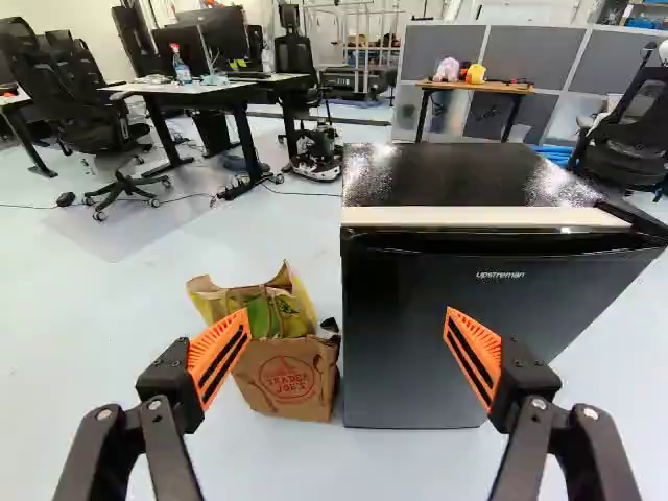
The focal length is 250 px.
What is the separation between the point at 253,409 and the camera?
85.2 centimetres

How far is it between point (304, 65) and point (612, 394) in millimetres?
2903

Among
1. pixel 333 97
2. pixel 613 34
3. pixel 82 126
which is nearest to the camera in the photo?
pixel 82 126

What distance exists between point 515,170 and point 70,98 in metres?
2.389

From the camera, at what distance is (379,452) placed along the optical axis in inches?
30.46

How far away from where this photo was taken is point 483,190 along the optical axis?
16.37 inches

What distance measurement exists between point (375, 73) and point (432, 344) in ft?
18.487

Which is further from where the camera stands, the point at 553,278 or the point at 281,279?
the point at 281,279

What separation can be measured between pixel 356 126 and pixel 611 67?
278.7 cm

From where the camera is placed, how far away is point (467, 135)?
279.7cm

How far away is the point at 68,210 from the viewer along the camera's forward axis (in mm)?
1964

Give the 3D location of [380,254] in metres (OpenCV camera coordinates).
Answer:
(0.049, -0.009, 0.337)

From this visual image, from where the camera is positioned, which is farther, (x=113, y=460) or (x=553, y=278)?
(x=553, y=278)

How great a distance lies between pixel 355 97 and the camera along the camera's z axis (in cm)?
511.2

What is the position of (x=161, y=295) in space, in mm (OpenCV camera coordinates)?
(-939, 180, 1266)

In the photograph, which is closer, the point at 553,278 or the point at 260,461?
the point at 553,278

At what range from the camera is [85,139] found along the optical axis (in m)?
1.611

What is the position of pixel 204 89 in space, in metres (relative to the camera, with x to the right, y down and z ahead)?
(-0.864, -1.056, 1.511)

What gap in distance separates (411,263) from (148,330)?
1280 mm

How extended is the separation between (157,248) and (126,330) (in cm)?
62.8

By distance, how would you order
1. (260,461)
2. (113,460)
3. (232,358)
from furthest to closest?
(260,461) → (232,358) → (113,460)

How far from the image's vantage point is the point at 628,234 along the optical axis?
1.071ft

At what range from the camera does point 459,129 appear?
280.2 centimetres
